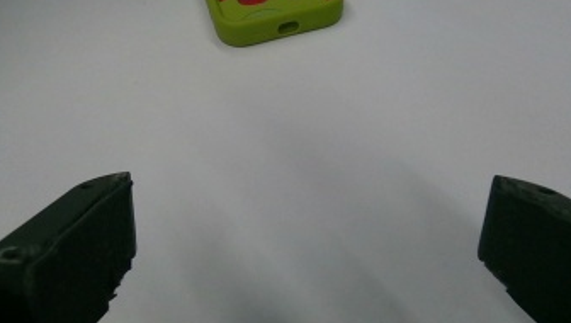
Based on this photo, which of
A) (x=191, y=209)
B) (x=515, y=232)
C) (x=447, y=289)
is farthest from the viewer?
(x=191, y=209)

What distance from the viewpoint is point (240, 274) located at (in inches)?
5.21

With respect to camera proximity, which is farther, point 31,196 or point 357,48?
point 357,48

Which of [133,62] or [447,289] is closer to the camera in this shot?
[447,289]

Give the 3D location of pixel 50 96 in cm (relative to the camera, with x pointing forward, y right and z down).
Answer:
(18.8, -12.4, -3.4)

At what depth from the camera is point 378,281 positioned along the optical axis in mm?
130

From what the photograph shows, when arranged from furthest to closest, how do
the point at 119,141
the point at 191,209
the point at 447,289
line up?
1. the point at 119,141
2. the point at 191,209
3. the point at 447,289

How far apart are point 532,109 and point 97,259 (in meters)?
0.18

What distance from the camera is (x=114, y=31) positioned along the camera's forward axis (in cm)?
21.7

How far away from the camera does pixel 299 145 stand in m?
0.16

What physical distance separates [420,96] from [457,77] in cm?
2.4

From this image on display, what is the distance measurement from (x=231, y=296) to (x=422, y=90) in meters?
0.13

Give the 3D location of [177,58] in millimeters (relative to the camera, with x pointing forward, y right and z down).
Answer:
(200, -59, -56)

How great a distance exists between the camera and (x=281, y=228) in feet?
0.47

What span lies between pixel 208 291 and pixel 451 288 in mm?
83

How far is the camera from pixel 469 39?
0.654 feet

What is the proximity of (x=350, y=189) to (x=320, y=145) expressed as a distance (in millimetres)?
25

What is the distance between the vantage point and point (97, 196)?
0.244 feet

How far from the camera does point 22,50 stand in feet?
0.69

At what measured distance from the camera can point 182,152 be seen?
0.538 feet

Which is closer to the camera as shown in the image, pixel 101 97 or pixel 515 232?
pixel 515 232

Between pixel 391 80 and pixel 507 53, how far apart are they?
0.06 m

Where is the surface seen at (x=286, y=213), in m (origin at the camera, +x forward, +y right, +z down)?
(0.146, 0.000, 0.020)
